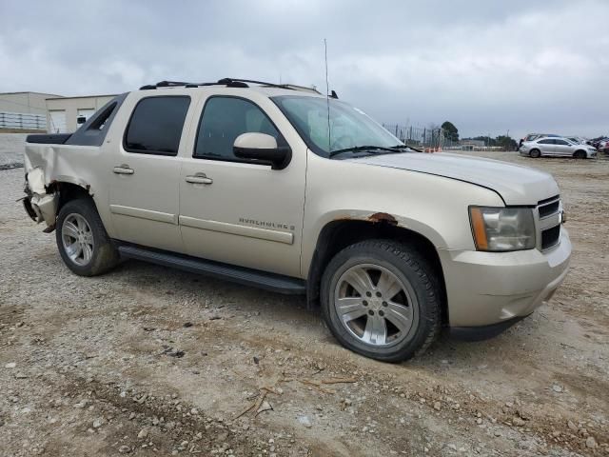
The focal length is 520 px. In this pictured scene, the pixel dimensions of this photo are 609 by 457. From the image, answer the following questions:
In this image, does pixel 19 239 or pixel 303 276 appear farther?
pixel 19 239

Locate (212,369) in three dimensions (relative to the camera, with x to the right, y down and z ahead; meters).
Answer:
(-0.59, 0.91, 3.32)

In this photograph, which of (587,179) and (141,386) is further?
(587,179)

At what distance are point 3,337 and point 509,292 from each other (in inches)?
139

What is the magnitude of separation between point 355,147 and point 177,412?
2.25 m

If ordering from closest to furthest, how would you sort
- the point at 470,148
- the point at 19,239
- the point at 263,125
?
the point at 263,125 < the point at 19,239 < the point at 470,148

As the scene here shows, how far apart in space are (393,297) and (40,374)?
2.30 meters

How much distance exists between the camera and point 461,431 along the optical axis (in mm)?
2715

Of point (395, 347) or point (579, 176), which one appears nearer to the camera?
point (395, 347)

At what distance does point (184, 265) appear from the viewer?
4332 mm

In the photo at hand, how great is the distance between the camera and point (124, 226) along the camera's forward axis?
4711 millimetres

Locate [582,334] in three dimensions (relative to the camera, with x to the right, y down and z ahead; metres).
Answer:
(2.13, 0.81, 3.94)

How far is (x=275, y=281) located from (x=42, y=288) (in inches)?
99.6

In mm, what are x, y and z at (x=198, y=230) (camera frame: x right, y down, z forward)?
(-854, 19, 4148)

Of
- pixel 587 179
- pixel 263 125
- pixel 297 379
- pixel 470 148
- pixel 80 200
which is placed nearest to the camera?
pixel 297 379

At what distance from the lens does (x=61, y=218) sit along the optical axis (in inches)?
209

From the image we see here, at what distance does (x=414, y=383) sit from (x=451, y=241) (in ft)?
3.00

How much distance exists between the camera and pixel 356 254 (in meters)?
3.42

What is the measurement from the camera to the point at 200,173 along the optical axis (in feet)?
13.3

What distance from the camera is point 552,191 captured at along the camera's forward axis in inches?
136

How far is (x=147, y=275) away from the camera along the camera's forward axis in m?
5.32

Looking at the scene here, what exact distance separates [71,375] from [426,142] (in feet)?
66.2

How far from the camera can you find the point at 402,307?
333cm
